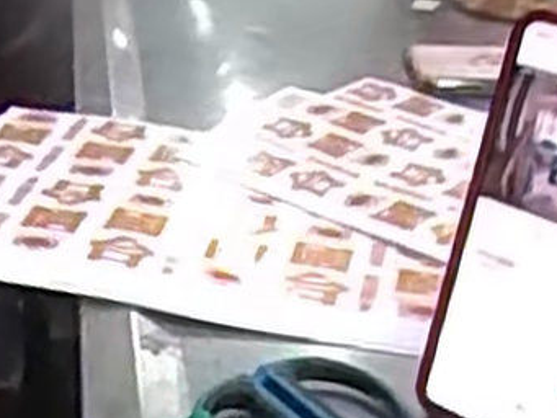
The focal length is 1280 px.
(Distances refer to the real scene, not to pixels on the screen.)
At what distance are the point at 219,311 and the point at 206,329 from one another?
1.5 centimetres

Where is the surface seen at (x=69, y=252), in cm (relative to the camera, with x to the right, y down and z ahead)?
(-10.4, 2.1, 63.3)

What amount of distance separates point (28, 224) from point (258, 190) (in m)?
0.139

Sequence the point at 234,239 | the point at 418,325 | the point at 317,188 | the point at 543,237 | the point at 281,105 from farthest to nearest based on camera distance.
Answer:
the point at 281,105 → the point at 317,188 → the point at 234,239 → the point at 418,325 → the point at 543,237

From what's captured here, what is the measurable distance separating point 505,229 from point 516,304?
3.0 cm

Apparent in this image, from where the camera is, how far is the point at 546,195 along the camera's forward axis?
0.508 m

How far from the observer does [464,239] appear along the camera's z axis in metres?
0.524

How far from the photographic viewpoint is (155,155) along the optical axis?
75.6 centimetres

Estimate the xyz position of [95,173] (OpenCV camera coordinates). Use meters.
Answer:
(-0.103, -0.020, 0.720)

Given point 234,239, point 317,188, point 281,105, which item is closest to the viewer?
point 234,239

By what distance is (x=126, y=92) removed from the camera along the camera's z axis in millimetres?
1038

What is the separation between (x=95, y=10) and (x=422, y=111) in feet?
0.862

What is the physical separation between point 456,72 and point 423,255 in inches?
12.60

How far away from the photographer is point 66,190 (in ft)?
2.303

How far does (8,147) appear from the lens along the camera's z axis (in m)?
0.738

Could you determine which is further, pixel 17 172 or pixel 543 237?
pixel 17 172

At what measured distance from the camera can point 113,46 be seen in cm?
100.7

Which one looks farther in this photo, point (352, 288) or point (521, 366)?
point (352, 288)

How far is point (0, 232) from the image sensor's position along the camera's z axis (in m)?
0.648

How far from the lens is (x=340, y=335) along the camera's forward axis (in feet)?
1.998

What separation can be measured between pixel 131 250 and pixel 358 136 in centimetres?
23.1

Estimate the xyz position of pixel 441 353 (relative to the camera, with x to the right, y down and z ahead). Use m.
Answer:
(0.068, 0.060, 0.535)

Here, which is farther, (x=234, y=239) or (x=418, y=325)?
(x=234, y=239)
